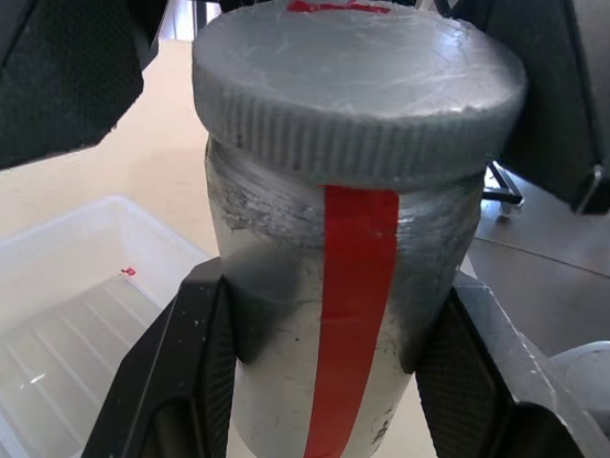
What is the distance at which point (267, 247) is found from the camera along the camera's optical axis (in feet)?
0.20

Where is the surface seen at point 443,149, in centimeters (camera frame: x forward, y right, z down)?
(5.3, 1.7, -1.0)

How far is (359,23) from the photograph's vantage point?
67 mm

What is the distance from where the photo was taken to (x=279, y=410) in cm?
8.4

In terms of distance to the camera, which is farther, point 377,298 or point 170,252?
point 170,252

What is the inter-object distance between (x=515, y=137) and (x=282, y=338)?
0.154 feet

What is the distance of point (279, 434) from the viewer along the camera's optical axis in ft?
0.29

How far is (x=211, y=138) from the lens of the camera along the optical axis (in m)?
0.06

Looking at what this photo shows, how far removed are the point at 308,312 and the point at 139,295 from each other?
0.18 m

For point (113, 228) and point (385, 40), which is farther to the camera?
point (113, 228)

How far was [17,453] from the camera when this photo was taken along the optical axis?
138 mm

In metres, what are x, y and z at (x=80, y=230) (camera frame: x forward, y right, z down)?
(0.212, -0.111, 0.001)

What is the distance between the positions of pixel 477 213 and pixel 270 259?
31 mm

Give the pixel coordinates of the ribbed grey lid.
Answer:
(358, 74)

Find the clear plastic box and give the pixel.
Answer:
(37, 363)

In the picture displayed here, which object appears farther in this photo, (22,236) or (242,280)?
(22,236)

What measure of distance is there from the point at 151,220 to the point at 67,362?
0.245ft

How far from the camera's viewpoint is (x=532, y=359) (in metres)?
0.06

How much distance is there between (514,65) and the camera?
63mm
